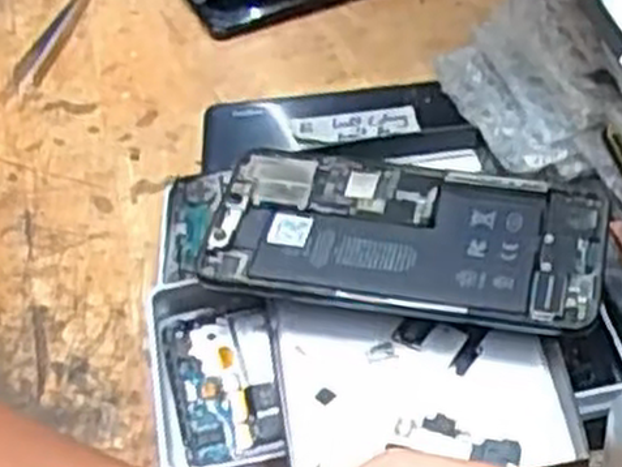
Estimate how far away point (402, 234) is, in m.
0.405
